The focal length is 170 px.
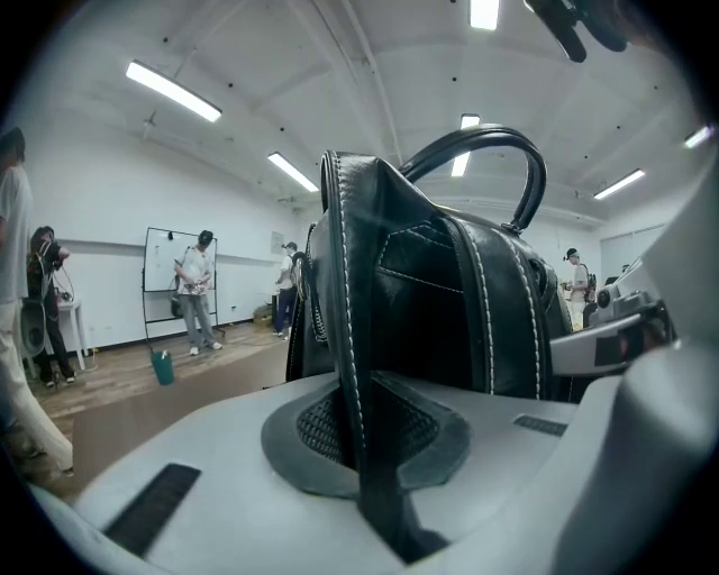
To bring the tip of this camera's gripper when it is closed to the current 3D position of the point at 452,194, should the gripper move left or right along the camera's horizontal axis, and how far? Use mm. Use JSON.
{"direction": "right", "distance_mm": 1968}

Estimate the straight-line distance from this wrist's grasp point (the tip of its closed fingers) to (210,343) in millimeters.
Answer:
3040

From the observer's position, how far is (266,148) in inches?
92.46

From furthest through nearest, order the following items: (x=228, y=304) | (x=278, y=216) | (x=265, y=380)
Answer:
(x=278, y=216)
(x=228, y=304)
(x=265, y=380)

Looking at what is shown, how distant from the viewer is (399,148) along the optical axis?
2.55m

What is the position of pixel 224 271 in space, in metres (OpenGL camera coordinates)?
(-2.779, 0.305, -2.878)

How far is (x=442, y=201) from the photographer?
3230mm

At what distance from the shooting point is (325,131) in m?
2.21

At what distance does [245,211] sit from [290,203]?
1479 millimetres

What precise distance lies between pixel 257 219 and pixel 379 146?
9.970 ft

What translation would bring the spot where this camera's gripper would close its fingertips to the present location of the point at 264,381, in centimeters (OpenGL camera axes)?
(-33.1, -26.4, -36.7)

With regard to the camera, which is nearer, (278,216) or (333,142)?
(333,142)

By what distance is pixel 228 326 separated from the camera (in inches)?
119.34

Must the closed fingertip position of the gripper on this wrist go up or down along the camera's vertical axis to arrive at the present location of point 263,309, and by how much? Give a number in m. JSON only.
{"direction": "down", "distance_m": 0.518}

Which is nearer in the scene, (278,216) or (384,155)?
(384,155)

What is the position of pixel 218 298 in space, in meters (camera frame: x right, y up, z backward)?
(-2.859, -0.239, -2.801)

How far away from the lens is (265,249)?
381.5cm

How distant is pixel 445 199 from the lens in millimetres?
3155

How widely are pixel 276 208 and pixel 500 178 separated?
5.43m

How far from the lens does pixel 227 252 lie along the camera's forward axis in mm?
2868

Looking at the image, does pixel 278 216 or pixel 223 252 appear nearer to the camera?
pixel 223 252

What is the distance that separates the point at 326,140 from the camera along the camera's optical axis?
7.942 ft

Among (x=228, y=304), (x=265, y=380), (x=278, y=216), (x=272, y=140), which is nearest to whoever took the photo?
(x=265, y=380)

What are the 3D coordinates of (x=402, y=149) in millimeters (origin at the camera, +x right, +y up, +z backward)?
(782, 2605, -2679)

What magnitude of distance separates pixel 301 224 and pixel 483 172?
482.9cm

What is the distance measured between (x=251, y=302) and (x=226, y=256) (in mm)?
1225

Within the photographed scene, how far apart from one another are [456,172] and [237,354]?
435.8cm
